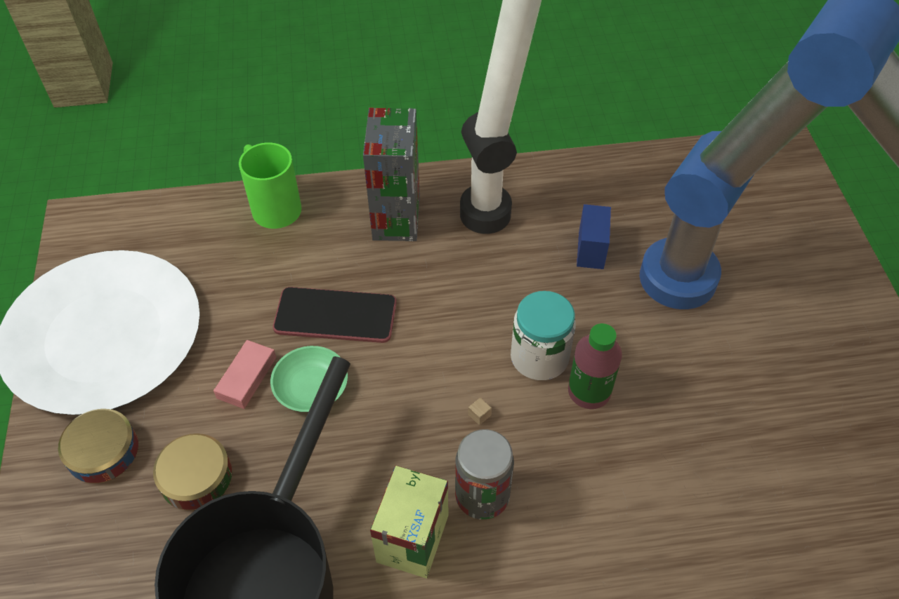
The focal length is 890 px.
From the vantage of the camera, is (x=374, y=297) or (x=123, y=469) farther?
(x=374, y=297)

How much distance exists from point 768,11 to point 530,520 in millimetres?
2078

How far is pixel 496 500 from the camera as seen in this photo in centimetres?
98.4

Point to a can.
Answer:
[192, 471]

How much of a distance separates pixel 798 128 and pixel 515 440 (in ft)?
1.561

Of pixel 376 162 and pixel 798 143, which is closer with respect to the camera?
pixel 376 162

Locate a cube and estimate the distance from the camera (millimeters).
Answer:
(480, 411), 1087 millimeters

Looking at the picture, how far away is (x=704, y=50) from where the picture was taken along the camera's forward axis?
248.8 cm

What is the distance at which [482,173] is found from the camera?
47.32 inches

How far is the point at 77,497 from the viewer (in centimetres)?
104.4

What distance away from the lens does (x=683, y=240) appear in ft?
3.695

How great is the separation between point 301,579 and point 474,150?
1.858 feet

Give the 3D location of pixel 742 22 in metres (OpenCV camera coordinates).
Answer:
(0.839, -0.795, 2.561)

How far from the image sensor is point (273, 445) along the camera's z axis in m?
1.083

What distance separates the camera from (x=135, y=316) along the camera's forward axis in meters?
1.192

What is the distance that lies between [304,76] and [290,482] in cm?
169.5

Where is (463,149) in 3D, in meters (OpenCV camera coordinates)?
(0.036, -0.378, 2.257)

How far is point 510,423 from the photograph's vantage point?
110.0cm

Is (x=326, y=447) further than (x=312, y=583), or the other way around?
(x=326, y=447)
